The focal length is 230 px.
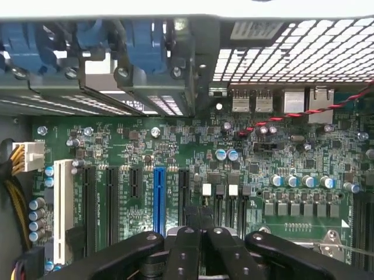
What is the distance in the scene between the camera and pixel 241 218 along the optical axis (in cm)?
19.2

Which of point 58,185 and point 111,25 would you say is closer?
point 111,25

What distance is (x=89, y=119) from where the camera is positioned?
7.87 inches

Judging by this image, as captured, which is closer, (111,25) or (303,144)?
(111,25)

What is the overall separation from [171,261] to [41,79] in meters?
0.083

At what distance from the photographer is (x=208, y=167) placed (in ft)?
0.641

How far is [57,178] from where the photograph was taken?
0.186 meters

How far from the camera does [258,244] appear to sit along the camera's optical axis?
96 mm

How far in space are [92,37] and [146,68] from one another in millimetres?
20

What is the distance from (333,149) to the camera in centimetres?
19.0

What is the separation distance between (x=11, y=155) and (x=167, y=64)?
6.20 inches

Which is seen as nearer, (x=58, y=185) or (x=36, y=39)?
(x=36, y=39)

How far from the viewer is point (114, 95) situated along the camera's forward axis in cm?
10.7

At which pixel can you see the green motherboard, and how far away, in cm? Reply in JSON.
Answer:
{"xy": [174, 152], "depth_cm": 19.7}

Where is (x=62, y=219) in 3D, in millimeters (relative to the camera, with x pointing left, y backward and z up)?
(102, -189, -64)

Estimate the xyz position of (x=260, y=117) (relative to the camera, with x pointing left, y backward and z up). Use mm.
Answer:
(-62, -191, 21)

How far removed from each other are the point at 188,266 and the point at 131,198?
0.438 feet

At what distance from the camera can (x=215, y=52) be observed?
0.097 m
